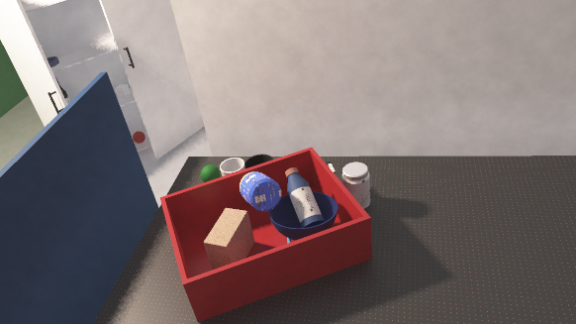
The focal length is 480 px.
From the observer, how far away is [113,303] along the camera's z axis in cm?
104.1

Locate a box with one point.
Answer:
(230, 238)

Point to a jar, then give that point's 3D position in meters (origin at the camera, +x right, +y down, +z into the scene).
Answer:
[260, 191], at (-0.061, 0.067, 1.067)

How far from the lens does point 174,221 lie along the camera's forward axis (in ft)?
3.874

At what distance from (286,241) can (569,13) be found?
0.872 metres

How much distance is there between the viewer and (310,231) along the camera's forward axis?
40.17 inches

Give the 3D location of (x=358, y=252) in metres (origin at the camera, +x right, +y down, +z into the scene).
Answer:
(0.149, 0.194, 1.039)

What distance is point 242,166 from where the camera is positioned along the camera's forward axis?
1.221 meters

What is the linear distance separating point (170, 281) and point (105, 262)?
0.386 metres

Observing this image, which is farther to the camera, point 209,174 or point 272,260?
point 209,174

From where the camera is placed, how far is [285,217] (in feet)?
3.726

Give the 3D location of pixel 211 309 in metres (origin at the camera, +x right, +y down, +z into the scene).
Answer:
(-0.158, 0.306, 0.970)

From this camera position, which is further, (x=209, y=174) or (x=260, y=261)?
(x=209, y=174)

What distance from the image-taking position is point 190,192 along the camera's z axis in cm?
115.5

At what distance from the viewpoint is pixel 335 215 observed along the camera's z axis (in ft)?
3.440

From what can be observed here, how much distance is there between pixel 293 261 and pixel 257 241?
18.4 centimetres

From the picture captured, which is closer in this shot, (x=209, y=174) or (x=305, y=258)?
(x=305, y=258)

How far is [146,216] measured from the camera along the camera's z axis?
5.231 ft

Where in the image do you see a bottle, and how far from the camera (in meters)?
[303, 199], 1.086 meters

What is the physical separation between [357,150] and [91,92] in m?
0.839
